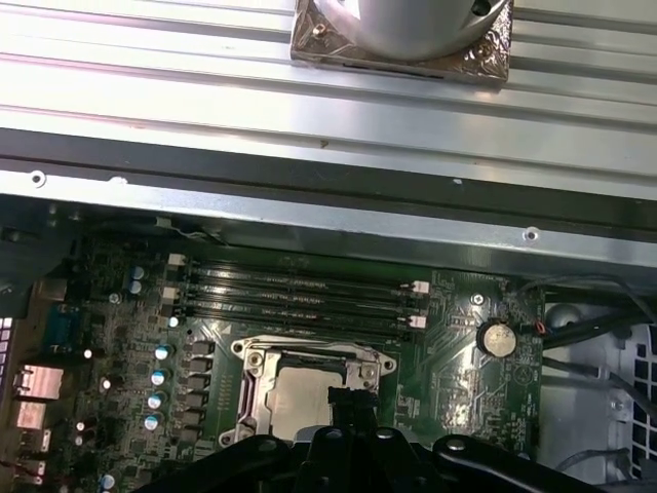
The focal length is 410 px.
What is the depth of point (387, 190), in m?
0.11
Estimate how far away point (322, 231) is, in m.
0.12
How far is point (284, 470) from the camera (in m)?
0.11
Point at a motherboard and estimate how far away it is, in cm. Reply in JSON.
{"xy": [186, 348], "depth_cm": 25.7}
